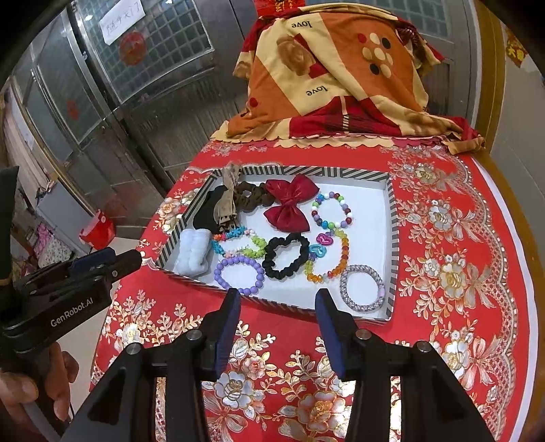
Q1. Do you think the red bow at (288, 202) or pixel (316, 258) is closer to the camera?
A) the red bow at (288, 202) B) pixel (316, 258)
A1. B

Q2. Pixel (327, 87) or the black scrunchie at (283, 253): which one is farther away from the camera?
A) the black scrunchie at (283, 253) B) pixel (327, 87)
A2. B

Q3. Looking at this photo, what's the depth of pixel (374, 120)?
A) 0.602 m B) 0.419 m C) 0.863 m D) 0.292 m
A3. B

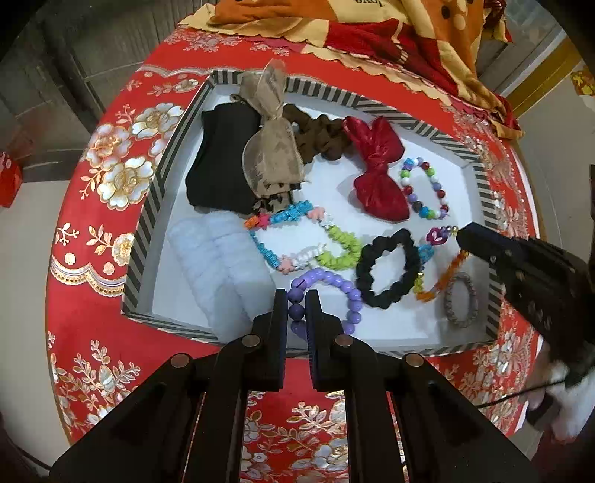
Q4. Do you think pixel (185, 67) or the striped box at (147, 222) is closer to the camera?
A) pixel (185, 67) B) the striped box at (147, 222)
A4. B

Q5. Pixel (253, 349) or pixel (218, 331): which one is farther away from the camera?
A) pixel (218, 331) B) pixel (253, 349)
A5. A

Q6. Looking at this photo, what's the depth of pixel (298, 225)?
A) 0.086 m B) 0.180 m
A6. B

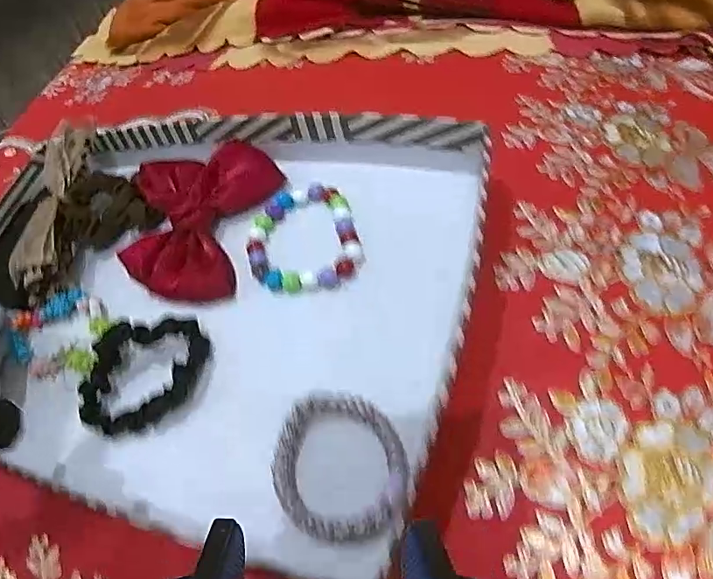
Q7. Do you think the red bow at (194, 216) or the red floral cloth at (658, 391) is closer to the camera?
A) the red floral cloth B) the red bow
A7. A

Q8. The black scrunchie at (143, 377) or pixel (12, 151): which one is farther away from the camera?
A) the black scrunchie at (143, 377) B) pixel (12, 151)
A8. B

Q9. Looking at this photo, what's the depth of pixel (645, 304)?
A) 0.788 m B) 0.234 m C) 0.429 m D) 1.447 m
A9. B

